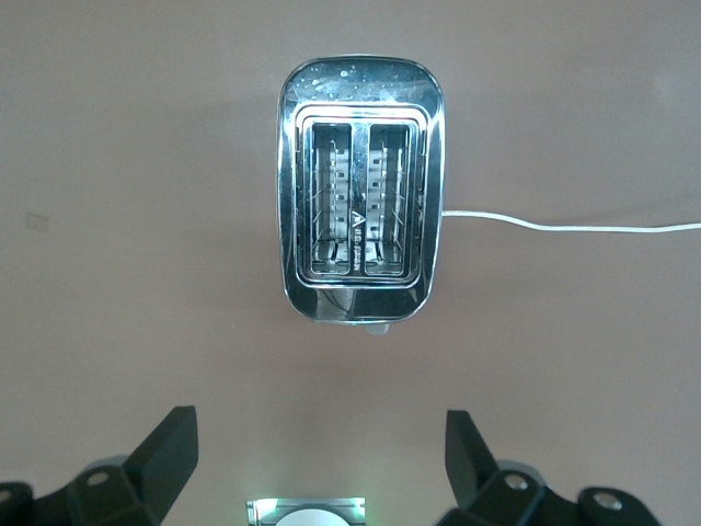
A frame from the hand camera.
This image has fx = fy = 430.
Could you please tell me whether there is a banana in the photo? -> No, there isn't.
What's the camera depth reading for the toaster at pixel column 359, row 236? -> Roughly 0.402 m.
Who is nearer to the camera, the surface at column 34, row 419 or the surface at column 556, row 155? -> The surface at column 556, row 155.
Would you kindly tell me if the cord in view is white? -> Yes, the cord in view is white.
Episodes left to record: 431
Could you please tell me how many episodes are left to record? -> There are 431 episodes left to record.
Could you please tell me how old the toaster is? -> I'm sorry, but the toaster's age can't be told from this photo.
